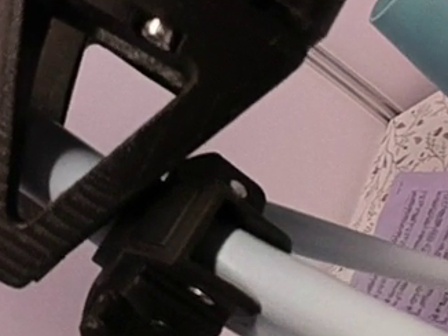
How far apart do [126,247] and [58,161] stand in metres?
0.026

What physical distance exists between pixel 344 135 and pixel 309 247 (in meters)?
0.712

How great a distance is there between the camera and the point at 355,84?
2.759 feet

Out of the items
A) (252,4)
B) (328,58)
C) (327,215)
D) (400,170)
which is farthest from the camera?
(328,58)

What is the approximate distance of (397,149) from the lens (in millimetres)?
731

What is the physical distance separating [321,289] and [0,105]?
0.071 m

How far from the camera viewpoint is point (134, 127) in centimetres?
68.0

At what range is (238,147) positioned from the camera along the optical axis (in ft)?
2.409

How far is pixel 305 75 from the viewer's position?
832 millimetres

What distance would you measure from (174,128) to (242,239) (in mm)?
23

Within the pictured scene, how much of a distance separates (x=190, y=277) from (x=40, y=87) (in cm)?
7.5

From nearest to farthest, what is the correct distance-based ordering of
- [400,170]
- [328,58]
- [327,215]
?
[400,170] < [327,215] < [328,58]

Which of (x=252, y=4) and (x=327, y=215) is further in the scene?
(x=327, y=215)

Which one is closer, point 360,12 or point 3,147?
point 3,147

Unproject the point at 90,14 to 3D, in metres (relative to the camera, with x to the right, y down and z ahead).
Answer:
(-0.026, -0.030, 0.086)

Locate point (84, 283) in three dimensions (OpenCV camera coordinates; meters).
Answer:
(-0.181, 0.150, 0.582)

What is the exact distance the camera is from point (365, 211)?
711 millimetres

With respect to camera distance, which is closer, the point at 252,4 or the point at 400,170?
the point at 252,4

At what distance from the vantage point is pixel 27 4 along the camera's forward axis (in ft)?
0.264

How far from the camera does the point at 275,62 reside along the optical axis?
0.079m

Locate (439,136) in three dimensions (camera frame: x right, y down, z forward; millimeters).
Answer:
(310, -43, 628)

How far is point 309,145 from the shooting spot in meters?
0.785

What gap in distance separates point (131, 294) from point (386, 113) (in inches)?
33.03
